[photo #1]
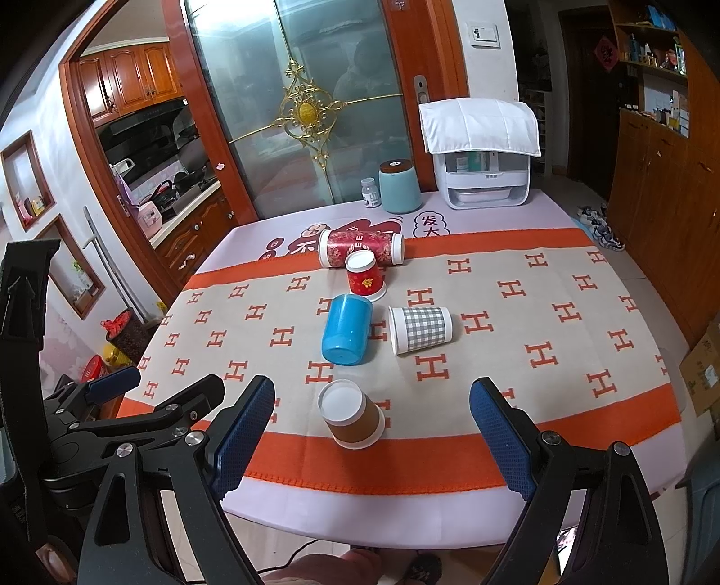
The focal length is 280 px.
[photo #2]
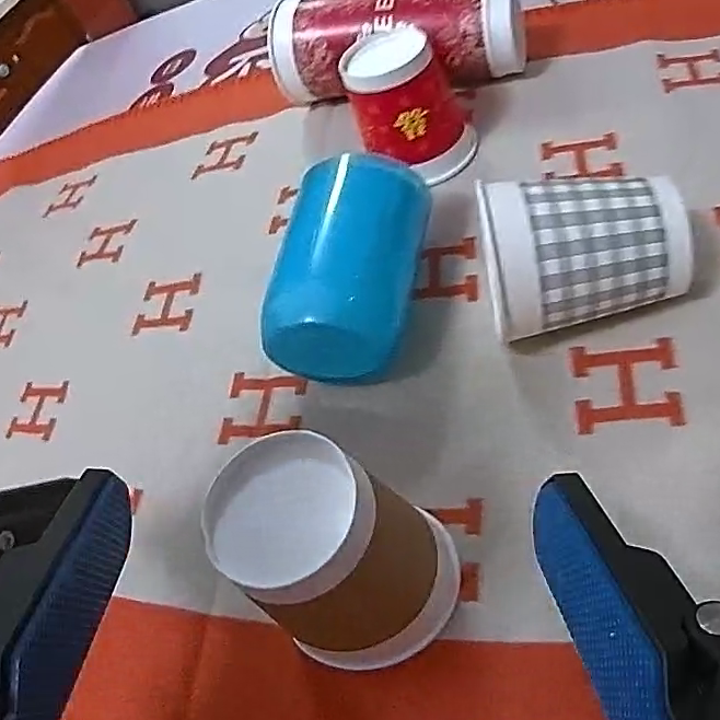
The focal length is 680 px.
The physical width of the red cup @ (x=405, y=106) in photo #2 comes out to 2.6 inches.
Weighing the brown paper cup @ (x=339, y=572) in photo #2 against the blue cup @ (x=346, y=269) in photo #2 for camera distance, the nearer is the brown paper cup.
